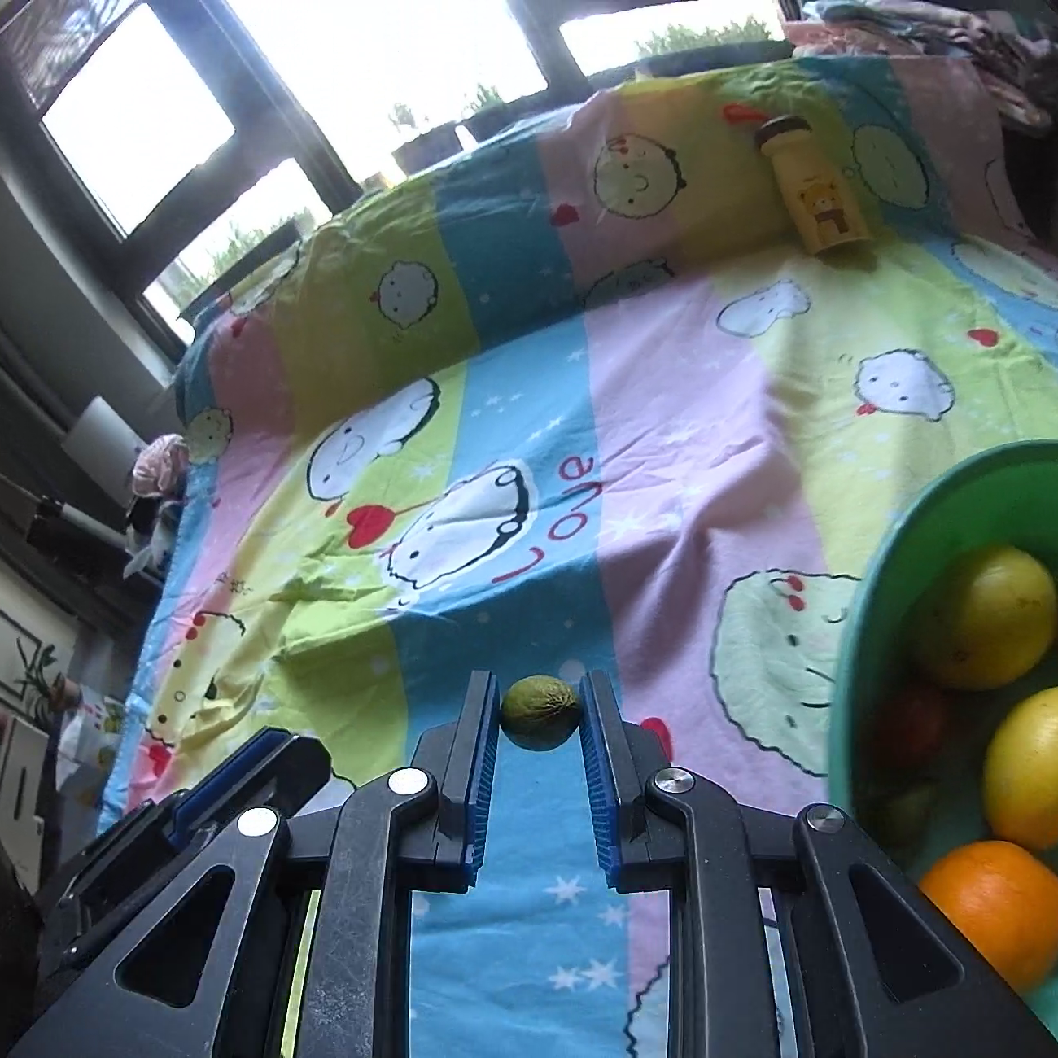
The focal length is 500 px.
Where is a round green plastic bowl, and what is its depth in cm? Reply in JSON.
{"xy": [867, 587], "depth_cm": 11.9}
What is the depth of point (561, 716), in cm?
11.9
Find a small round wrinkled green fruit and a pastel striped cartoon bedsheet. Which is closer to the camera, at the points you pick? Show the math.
Small round wrinkled green fruit: pixel (539, 710), depth ≈ 12.0 cm
Pastel striped cartoon bedsheet: pixel (622, 455), depth ≈ 29.5 cm
Comparison: 12.0 < 29.5
Closer to the camera: small round wrinkled green fruit
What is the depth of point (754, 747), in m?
0.150
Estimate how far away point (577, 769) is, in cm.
20.5
